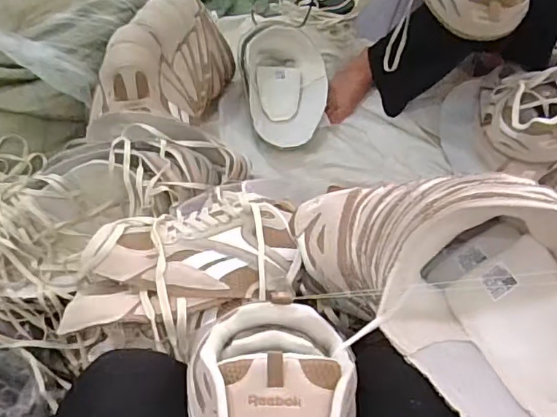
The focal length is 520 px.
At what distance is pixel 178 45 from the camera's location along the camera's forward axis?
3.045 ft

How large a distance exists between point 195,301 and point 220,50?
667 mm

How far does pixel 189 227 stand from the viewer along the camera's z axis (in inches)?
20.92

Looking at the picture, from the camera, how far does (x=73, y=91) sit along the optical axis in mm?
895

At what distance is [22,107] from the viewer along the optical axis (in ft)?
2.97

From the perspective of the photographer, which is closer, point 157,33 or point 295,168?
point 157,33

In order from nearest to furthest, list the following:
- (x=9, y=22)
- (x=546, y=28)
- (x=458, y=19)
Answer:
1. (x=458, y=19)
2. (x=546, y=28)
3. (x=9, y=22)

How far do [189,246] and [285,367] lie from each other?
0.20 m

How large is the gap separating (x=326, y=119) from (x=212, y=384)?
0.80m

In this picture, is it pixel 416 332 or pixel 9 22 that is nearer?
pixel 416 332

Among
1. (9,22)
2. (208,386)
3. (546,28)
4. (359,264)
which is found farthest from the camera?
(9,22)

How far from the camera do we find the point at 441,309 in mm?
431

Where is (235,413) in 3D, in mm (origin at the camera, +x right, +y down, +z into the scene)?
(-28, 136, 343)

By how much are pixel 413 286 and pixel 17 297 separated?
1.895 ft

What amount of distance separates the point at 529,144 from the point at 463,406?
599mm

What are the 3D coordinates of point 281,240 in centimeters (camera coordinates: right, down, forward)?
(0.3, 3.2, 51.9)

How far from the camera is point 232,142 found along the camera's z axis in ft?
3.32

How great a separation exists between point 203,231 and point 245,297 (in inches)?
3.25

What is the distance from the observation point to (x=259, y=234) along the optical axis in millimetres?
512

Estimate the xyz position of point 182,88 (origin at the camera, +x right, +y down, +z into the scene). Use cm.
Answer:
(-17.1, -21.4, 92.6)

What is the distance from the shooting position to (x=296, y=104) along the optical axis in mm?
1063

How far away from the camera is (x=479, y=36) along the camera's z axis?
78.6 centimetres

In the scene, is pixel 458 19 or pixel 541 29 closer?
pixel 458 19
